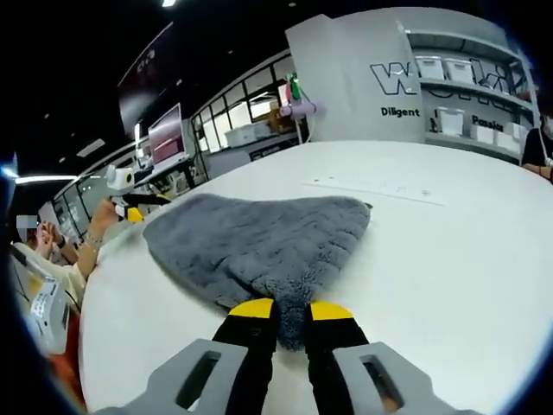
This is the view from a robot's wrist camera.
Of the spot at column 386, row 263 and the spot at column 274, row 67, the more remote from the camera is the spot at column 274, row 67.
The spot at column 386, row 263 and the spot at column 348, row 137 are 9 feet apart.
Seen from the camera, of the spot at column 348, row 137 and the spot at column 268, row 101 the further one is the spot at column 268, row 101.
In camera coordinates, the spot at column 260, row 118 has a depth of 9 feet.
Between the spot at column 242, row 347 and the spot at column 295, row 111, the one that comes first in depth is the spot at column 242, row 347.
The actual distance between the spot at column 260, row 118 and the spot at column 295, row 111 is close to 3 feet.
